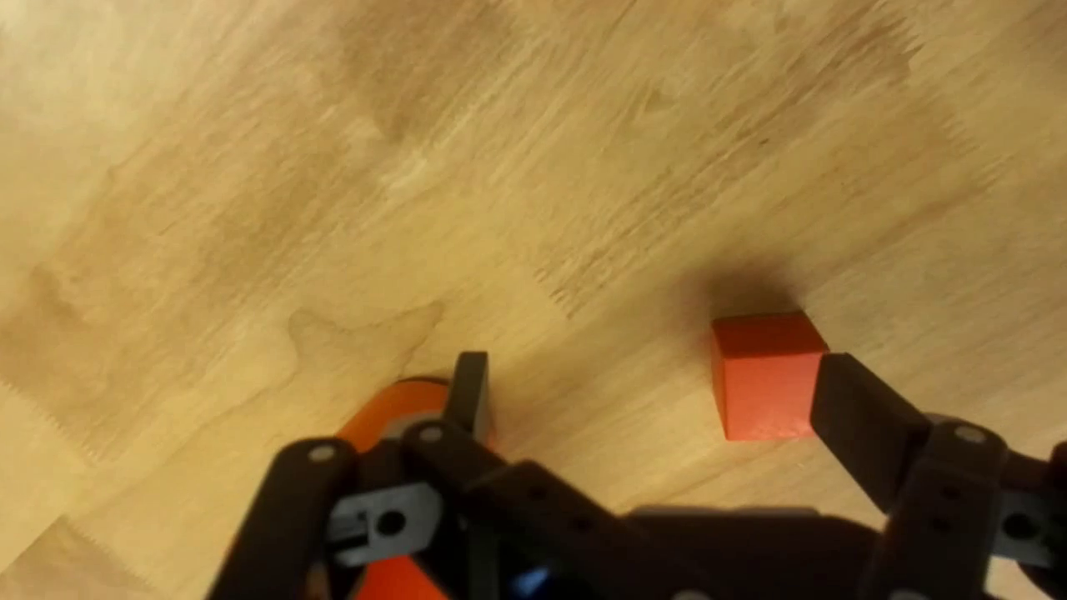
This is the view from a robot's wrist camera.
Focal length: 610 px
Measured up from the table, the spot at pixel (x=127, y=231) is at 0 in.
